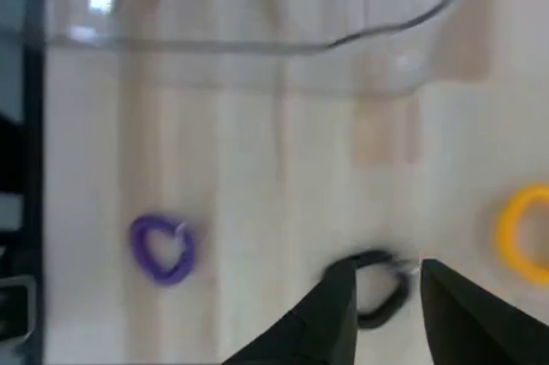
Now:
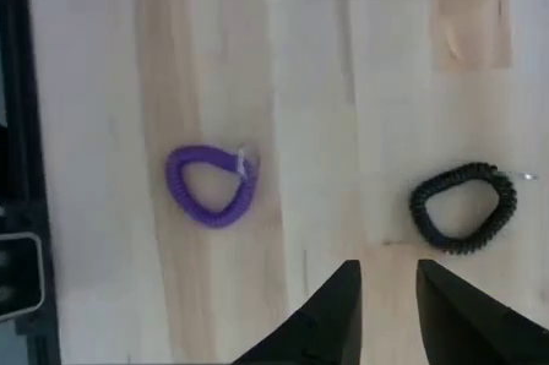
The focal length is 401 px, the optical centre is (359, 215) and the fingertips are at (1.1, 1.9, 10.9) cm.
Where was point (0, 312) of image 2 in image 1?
out of view
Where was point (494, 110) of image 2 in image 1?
[402, 200]
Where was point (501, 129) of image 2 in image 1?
[407, 217]
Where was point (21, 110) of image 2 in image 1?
[32, 180]
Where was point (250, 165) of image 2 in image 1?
[191, 235]
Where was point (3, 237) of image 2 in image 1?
[3, 281]
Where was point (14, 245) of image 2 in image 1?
[10, 289]
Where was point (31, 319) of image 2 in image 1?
[17, 346]
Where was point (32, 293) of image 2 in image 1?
[21, 326]
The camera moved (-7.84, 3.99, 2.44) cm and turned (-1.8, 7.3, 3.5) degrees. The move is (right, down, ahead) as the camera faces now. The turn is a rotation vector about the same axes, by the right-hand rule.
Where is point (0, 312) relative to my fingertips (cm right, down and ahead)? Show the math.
In image 1: out of view, so can't triangulate
Estimated depth ≈ 19.9 cm
Right of the camera ≈ -18.1 cm
Down from the camera ≈ 4.9 cm
Offset = (right, down, depth) − fingertips = (-18.1, 4.9, 19.9) − (1.1, 1.9, 10.9) = (-19.2, 3.0, 9.0) cm
Between the fingers? no
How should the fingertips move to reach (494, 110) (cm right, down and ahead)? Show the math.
In image 1: (402, 200)
Lens distortion: small
Corrected for the turn = (402, 200) rotated by (1.8, -7.3, -3.5) degrees = (349, 186)
Parallax in x = 349 − 494 = -145 px
Pixels from centre = 349 − 359 = -10 px
Depth = (focal length × move right − pixels from centre × move ahead) / parallax = (401 × (-7.84) − (-10) × 2.44) / (-145) = (-3143.84 − (-24.4)) / (-145) = -3119.44 / (-145) = 21.5 cm
Right of the camera = (x − centre x) × depth / focal length = (494 − 359) × 21.5 / 401 = 7.2 cm
Down from the camera = (y − centre y) × depth / focal length = (110 − 215) × 21.5 / 401 = -5.6 cm
Offset = (right, down, depth) − fingertips = (7.2, -5.6, 21.5) − (1.1, 1.9, 10.9) = (6.1, -7.5, 10.6) cm
Between the fingers? no
